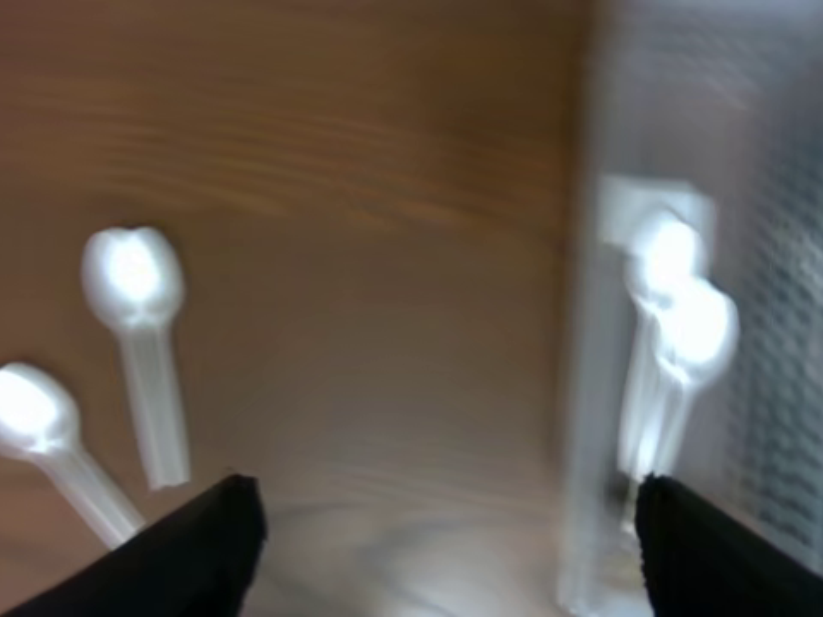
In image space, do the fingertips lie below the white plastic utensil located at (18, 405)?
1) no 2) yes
2)
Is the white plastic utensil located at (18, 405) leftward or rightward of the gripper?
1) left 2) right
1)
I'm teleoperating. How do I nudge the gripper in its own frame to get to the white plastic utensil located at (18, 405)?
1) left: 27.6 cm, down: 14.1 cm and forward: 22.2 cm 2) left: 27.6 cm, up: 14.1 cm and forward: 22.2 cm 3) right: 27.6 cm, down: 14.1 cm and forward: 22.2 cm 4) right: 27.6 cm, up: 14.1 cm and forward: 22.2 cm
1)
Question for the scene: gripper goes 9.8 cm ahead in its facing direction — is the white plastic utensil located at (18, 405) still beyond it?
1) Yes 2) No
1)
